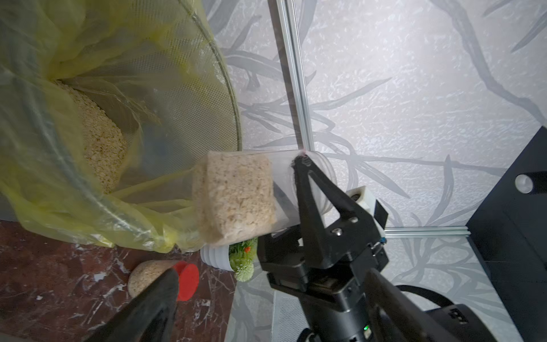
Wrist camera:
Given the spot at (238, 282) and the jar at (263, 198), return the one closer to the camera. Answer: The jar at (263, 198)
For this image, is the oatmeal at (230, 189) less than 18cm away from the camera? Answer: Yes
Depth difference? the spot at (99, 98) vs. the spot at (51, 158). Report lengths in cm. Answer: 24.5cm
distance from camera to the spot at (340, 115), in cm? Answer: 52.3cm
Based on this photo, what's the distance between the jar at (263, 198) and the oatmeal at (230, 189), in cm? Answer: 2.5cm
